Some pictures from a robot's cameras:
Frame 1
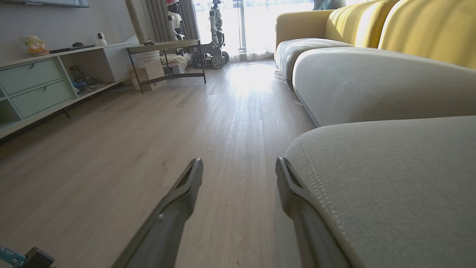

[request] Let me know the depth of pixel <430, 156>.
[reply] Roughly 23 cm.
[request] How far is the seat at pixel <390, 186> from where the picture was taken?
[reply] Roughly 21 cm.
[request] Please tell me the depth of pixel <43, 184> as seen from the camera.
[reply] Roughly 83 cm.
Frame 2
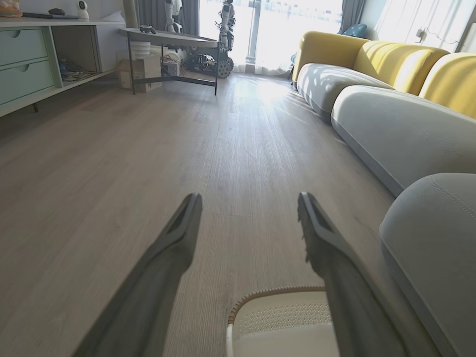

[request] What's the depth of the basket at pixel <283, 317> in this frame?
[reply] Roughly 49 cm.
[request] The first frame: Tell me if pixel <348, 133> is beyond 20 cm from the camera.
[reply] Yes.
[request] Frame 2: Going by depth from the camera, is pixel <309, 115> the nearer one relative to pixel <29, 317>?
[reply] No.
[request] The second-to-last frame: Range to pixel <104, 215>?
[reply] Roughly 65 cm.
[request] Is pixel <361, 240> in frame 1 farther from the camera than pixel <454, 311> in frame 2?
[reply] No.
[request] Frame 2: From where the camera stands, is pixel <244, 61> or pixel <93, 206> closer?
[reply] Pixel <93, 206>.
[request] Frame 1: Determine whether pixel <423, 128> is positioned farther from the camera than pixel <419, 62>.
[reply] No.
